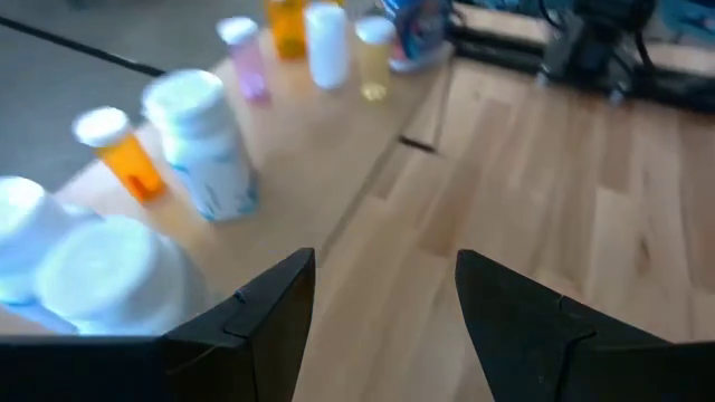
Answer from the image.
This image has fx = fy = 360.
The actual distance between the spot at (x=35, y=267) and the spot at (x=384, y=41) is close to 9.7 inches.
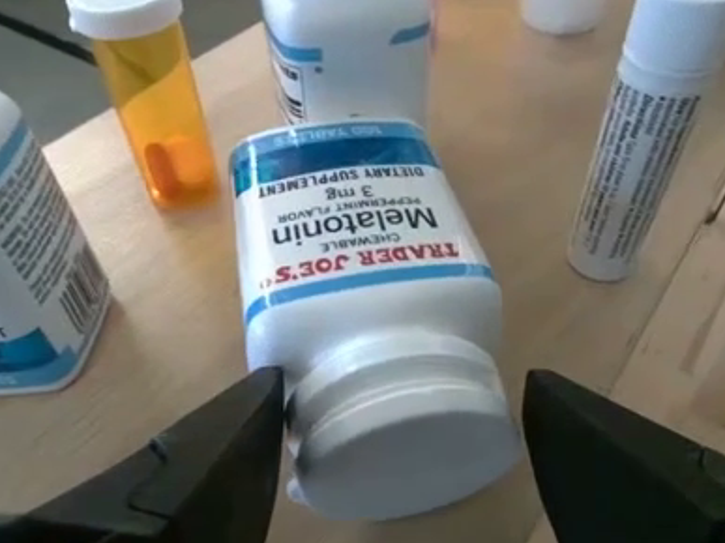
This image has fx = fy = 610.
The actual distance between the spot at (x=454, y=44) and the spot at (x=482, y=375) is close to 6.3 inches.
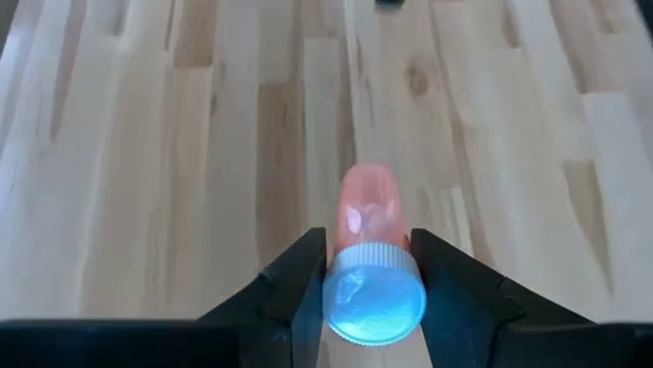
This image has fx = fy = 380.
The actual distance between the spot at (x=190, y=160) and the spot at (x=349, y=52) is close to 7.2 inches.
